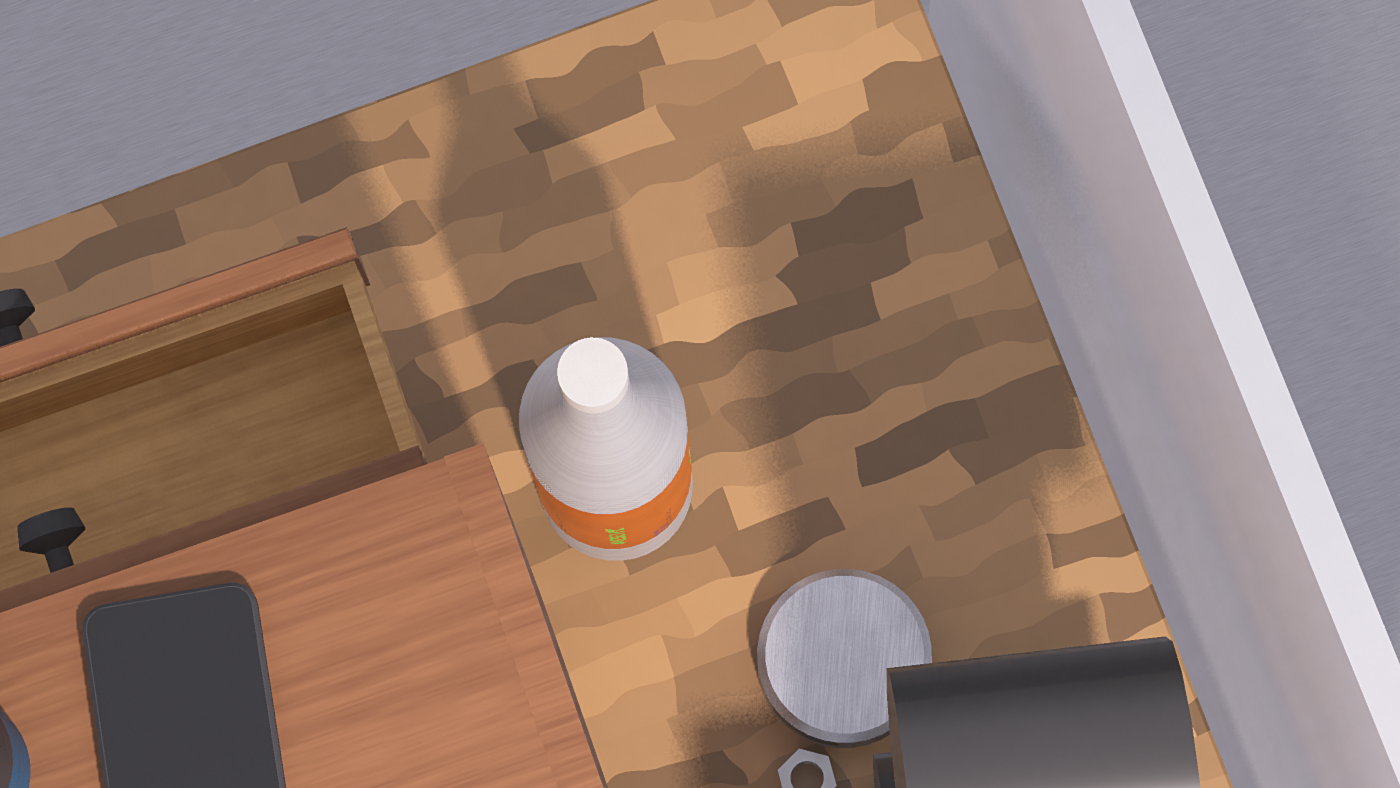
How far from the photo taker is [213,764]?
64.00 inches

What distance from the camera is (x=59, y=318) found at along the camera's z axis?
2125mm

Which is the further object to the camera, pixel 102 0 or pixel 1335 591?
pixel 102 0

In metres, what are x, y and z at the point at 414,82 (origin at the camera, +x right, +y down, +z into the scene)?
(-0.187, -0.204, 2.780)

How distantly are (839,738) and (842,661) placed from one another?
0.122 ft

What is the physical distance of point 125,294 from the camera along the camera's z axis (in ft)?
6.978

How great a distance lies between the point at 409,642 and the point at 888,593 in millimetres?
465

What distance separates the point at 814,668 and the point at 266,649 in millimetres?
469

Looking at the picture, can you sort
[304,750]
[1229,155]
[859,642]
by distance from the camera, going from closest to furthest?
[304,750]
[859,642]
[1229,155]

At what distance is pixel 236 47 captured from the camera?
9.142 feet

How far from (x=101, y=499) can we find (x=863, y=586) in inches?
16.27

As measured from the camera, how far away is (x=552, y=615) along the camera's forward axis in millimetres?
2094

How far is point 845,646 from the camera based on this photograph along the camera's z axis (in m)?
2.054

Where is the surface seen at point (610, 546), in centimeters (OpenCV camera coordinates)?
(-4.3, 7.4, 205.1)

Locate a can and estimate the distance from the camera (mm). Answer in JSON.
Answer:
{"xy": [838, 655], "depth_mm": 2054}

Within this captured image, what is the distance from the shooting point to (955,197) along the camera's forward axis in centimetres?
213.0

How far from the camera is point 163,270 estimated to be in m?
2.129

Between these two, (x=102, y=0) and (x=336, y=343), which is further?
(x=102, y=0)
